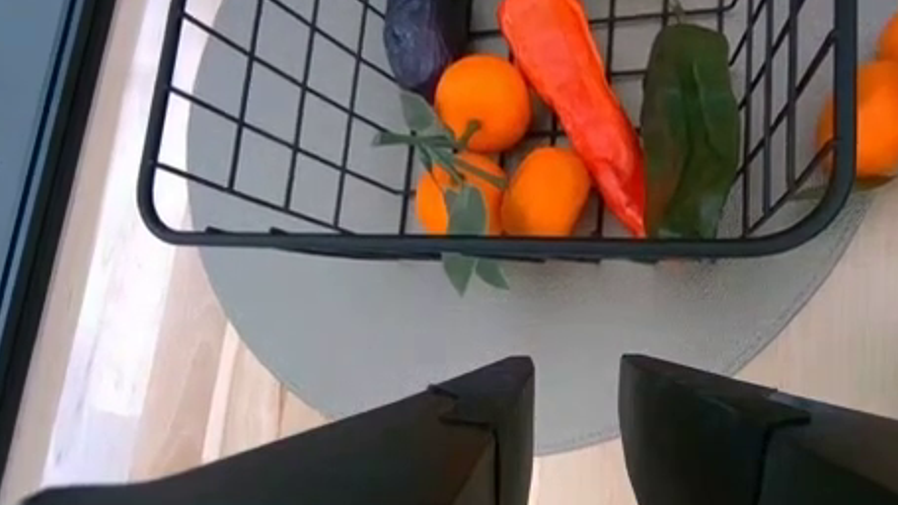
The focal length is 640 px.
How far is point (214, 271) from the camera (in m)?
0.347
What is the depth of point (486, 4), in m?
0.319
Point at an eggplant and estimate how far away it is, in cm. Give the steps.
Pixel: (423, 30)
Edges: (388, 7), (464, 15)
Apparent size = √((464 − 388)² + (15 − 7)²) = 76 px
Real size ≈ 3.6 cm
Distance from the camera = focal length × real size ÷ apparent size = 640 × 3.6 ÷ 76 = 30.3 cm
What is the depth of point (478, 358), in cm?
29.3
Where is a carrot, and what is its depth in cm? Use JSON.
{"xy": [545, 32], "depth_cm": 25.9}
